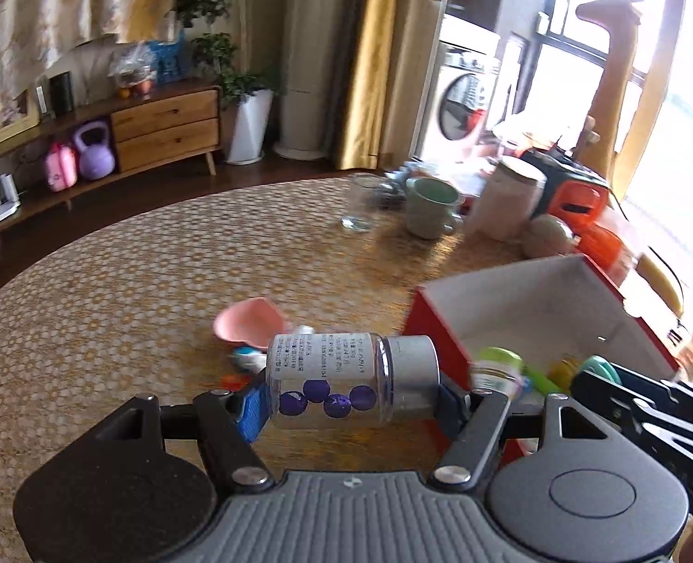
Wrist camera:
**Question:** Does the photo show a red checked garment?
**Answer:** no

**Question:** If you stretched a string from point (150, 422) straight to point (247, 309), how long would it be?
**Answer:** Around 0.30m, point to point.

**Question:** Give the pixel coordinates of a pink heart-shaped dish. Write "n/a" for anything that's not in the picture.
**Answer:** (247, 323)

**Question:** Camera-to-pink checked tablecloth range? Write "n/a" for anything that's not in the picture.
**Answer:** n/a

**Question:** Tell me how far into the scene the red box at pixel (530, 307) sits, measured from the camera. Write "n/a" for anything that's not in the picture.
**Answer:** That's 0.41m.

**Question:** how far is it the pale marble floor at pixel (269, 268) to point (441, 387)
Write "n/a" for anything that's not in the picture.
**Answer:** n/a

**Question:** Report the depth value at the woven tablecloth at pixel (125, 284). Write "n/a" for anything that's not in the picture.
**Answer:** Looks like 0.39m.

